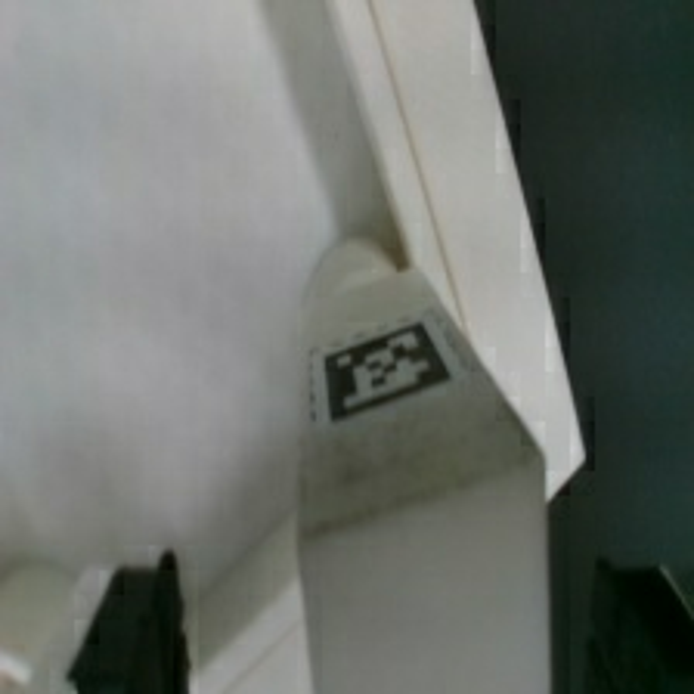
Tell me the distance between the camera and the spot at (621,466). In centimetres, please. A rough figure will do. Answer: 18 centimetres
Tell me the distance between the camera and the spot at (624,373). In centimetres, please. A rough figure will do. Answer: 17 centimetres
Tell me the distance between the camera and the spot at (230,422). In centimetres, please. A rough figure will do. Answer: 15 centimetres
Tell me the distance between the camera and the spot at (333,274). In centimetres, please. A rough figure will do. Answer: 13 centimetres
